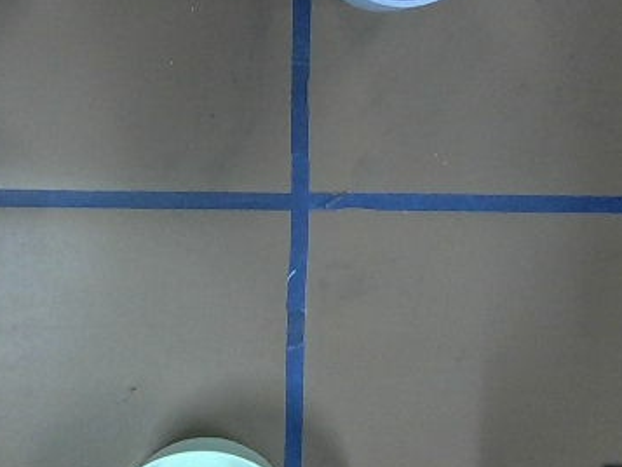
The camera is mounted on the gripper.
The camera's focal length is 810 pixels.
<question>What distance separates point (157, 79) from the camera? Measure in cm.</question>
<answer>Close to 43.9 cm.</answer>
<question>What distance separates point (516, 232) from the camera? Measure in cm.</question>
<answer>Close to 46.6 cm.</answer>
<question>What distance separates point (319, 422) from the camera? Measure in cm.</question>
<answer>Close to 47.8 cm.</answer>
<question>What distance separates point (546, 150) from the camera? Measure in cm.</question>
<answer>Close to 45.9 cm.</answer>
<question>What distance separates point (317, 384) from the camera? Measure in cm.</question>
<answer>Close to 47.4 cm.</answer>
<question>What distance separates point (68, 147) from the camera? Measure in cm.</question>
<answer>Close to 44.2 cm.</answer>
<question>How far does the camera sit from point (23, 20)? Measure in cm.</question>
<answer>It's roughly 42.9 cm from the lens.</answer>
